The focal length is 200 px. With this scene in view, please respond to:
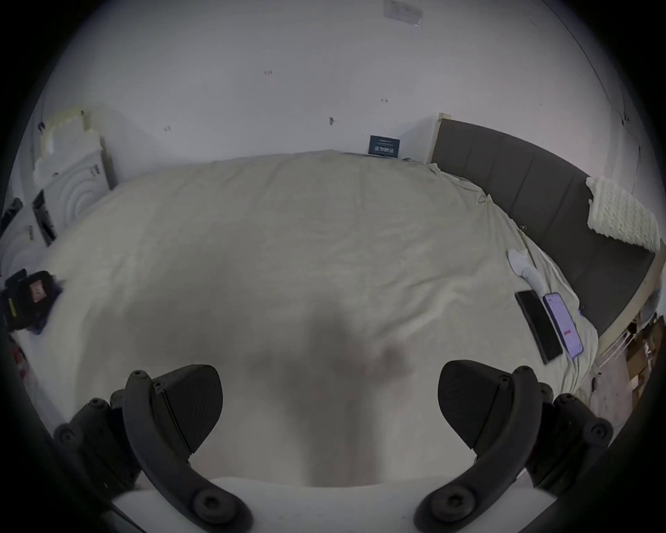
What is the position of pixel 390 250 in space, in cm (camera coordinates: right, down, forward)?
(9.8, -2.8, 33.1)

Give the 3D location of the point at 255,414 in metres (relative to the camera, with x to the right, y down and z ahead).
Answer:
(-0.076, 0.142, 0.146)

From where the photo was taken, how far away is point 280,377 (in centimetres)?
17.8

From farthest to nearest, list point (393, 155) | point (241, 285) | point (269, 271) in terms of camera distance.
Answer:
point (393, 155), point (269, 271), point (241, 285)

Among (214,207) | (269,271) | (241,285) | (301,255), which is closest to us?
(241,285)

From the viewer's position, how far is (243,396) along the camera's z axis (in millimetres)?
157

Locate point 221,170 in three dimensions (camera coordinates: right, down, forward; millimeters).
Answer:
(-452, -390, 650)

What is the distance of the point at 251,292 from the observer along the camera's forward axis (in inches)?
9.85

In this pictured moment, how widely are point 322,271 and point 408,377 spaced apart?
0.595 feet

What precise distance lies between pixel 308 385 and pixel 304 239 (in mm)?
233

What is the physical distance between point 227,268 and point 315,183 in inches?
14.55

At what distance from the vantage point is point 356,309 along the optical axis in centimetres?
24.6

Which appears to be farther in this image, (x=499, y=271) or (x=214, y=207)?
(x=214, y=207)

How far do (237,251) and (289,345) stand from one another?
0.187m

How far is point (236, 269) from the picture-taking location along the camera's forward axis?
276mm

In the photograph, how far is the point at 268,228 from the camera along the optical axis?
0.354 m

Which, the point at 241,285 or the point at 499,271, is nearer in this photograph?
the point at 241,285

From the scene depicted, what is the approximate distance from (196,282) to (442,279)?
1.258 feet

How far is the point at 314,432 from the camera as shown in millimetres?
141

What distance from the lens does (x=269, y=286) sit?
10.24 inches

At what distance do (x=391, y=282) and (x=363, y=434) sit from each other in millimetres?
202

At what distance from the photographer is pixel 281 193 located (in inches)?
18.38

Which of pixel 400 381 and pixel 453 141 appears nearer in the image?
pixel 400 381
